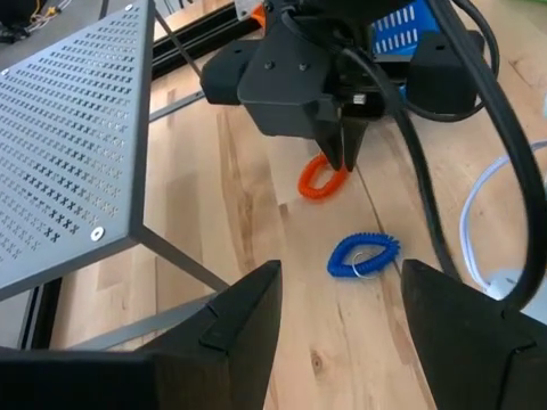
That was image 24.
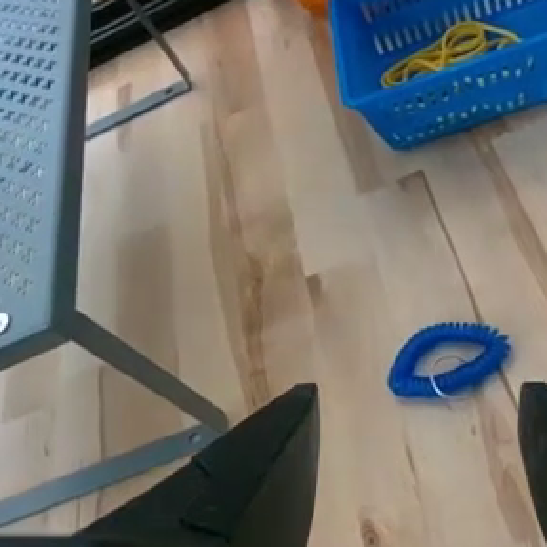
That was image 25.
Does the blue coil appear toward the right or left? right
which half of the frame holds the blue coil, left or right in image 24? right
